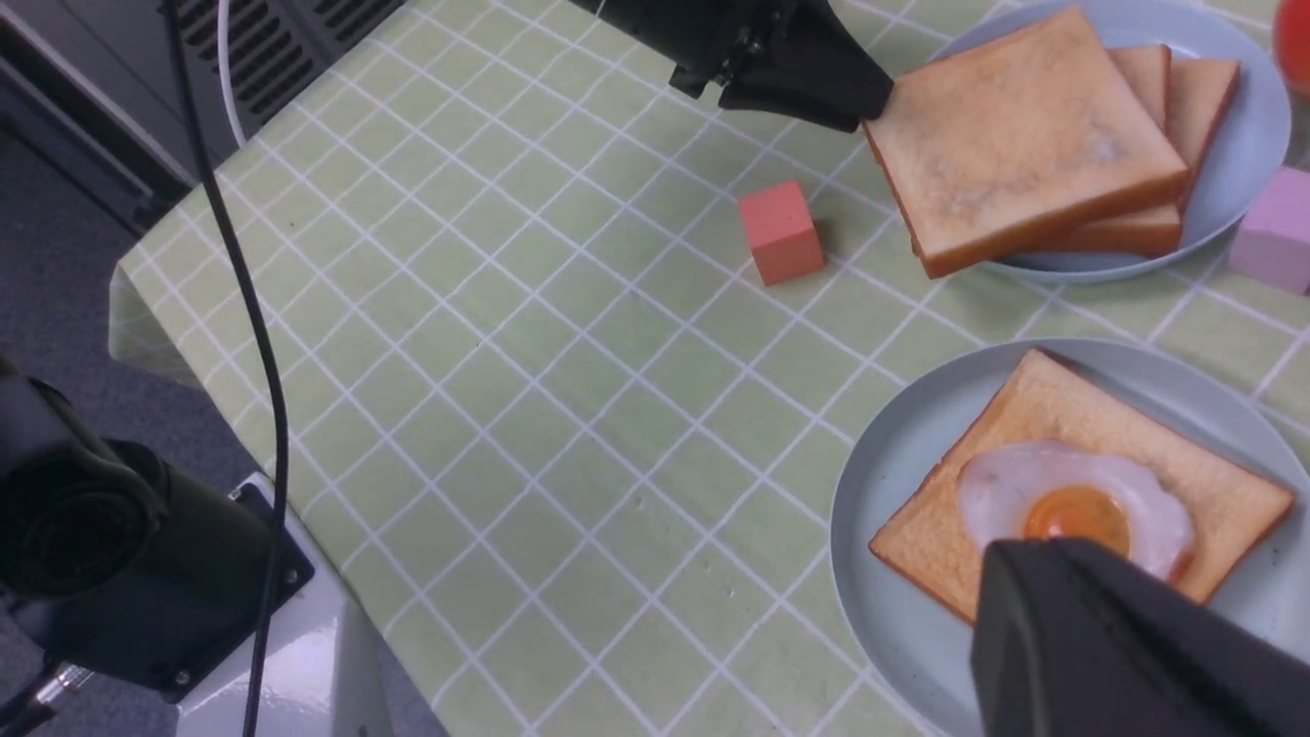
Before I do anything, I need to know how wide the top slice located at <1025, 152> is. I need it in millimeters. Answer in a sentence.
The width of the top slice located at <1025, 152> is 115 millimeters.
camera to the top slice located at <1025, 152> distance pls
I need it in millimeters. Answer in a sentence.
The top slice located at <1025, 152> is at a depth of 435 millimeters.
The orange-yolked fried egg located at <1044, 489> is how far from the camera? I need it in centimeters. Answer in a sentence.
Measured from the camera, the orange-yolked fried egg located at <1044, 489> is 38.2 centimeters away.
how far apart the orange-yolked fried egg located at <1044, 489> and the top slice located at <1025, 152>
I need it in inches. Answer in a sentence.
Going straight from the orange-yolked fried egg located at <1044, 489> to the top slice located at <1025, 152> covers 6.4 inches.
